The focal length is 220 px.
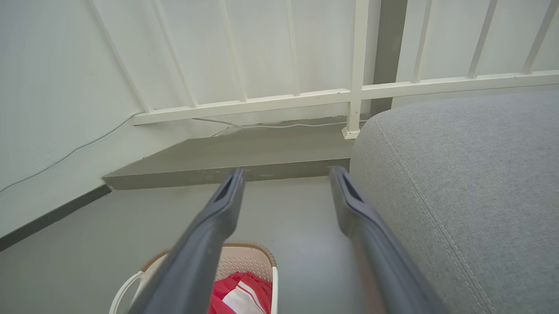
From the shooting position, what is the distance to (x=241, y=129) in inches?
39.56

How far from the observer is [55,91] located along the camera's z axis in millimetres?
654

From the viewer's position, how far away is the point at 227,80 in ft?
3.096

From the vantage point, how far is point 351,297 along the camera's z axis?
45.2 centimetres

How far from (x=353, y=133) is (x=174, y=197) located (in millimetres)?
714

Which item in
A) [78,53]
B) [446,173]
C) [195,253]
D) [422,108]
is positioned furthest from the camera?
[78,53]

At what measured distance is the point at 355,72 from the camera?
0.690 m

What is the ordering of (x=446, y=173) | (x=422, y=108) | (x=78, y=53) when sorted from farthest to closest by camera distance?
(x=78, y=53) → (x=422, y=108) → (x=446, y=173)

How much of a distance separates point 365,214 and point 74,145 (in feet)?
3.328

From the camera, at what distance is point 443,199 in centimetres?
24.4

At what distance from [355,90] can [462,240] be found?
1.991 feet

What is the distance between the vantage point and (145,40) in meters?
0.759

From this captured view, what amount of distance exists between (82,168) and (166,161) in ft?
0.974

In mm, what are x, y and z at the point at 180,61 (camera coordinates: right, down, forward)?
(-327, -316, 701)

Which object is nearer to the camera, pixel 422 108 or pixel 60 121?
pixel 422 108

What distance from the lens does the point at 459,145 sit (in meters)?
0.290

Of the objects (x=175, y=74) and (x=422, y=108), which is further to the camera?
(x=175, y=74)

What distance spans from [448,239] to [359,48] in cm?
60.6

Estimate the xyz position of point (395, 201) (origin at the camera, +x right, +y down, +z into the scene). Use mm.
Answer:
(160, 63, 296)

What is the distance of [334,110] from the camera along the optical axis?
968 mm

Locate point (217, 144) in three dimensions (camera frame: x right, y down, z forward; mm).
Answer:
(-267, -54, 927)

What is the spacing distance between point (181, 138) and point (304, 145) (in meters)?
0.579
